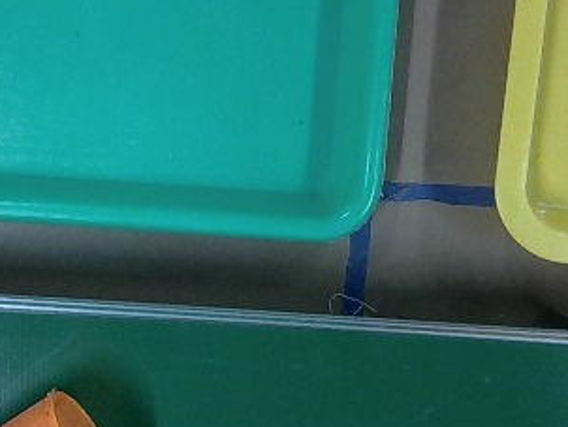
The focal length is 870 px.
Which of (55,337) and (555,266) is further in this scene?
(555,266)

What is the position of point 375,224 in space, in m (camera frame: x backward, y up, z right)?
(-0.437, -0.006, 0.045)

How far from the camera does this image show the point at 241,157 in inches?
16.78

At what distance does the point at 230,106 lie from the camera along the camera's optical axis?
0.423m

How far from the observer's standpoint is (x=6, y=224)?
423mm

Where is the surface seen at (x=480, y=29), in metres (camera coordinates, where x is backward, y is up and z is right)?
(-0.431, 0.089, 0.095)

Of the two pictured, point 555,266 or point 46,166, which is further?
point 555,266

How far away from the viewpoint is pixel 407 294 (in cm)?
44.2

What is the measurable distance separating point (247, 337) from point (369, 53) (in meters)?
0.142

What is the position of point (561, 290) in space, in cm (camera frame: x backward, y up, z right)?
(-44.8, -3.9, 13.9)

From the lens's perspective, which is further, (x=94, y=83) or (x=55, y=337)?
(x=94, y=83)

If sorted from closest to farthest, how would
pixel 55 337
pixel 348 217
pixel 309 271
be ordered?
pixel 55 337 → pixel 348 217 → pixel 309 271

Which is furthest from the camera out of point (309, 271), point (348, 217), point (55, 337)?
point (309, 271)

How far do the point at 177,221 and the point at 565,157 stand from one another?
0.193 meters

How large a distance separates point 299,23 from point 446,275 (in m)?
0.144

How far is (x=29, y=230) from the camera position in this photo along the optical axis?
0.424m

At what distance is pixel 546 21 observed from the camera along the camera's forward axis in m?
0.430

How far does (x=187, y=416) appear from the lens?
1.210 ft

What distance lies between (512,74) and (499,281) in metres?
0.105

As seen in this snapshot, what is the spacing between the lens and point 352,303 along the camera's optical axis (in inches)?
17.34

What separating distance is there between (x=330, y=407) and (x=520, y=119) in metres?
0.157

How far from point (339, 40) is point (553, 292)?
0.545ft

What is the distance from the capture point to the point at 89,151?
420mm
